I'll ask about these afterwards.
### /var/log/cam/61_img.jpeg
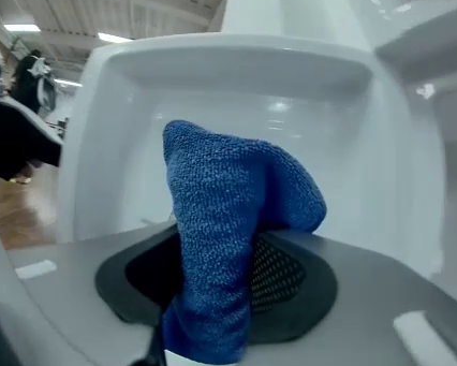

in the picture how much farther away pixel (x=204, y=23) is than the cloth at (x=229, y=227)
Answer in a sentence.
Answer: That's about 181.5 cm.
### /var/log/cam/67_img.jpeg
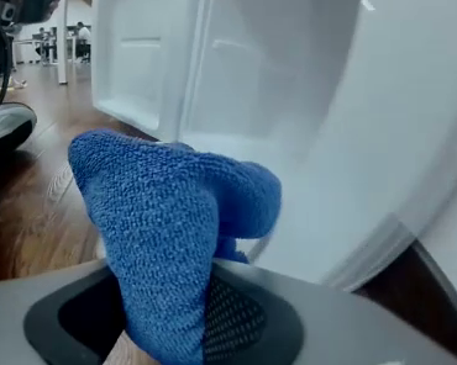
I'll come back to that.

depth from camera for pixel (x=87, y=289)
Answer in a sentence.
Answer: I'd estimate 5.2 cm.
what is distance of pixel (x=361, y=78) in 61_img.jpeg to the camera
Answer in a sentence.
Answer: It's roughly 9.9 cm from the lens.
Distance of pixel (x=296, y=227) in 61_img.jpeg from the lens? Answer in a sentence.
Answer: The depth is 8.8 cm.
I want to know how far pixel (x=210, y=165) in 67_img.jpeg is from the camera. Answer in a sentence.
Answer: I'd estimate 8.1 cm.
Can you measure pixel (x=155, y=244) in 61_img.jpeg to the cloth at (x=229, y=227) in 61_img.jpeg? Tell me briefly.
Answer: Looks like 3.3 cm.
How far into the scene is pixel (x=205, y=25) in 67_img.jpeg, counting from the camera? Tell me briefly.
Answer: Estimated at 21.5 cm.
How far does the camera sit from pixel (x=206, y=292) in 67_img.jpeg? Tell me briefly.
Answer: Somewhere near 8.3 cm.
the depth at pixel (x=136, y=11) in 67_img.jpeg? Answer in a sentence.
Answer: That's 26.3 cm.
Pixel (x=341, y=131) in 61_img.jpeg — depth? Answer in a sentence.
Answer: The camera is 13.1 cm from pixel (x=341, y=131) in 61_img.jpeg.
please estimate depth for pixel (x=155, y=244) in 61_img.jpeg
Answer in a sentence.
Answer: It's about 6.7 cm away.
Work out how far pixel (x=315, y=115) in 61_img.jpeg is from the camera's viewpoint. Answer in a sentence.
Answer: That's 14.3 cm.
